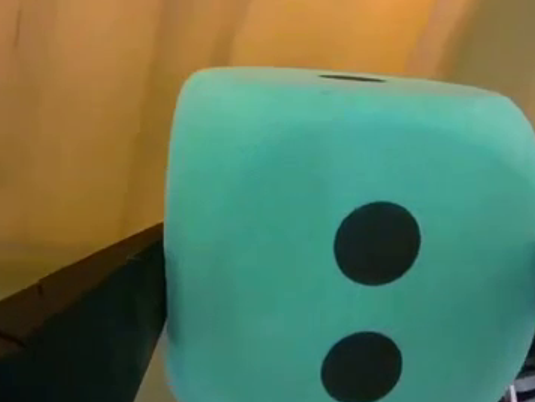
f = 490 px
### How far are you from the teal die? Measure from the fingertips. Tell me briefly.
Roughly 2.2 cm.

